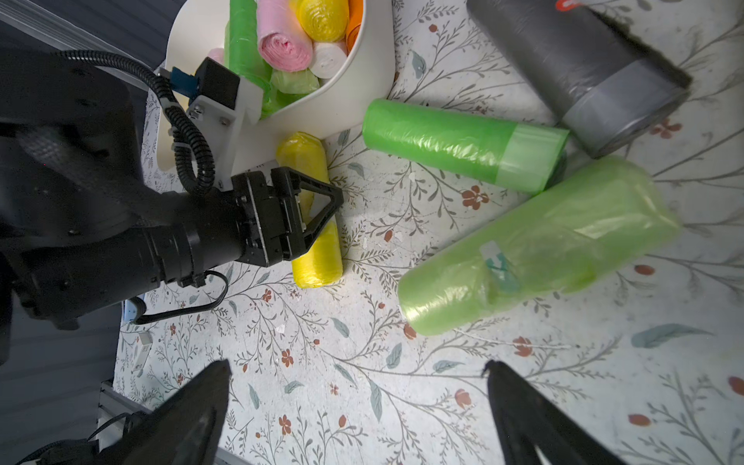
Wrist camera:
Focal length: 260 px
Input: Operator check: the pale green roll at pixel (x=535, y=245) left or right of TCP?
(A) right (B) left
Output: (A) right
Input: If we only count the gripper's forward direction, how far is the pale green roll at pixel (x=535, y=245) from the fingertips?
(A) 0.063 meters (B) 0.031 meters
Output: (A) 0.063 meters
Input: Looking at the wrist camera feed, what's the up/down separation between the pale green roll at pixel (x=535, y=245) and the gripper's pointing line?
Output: up by 0.016 meters
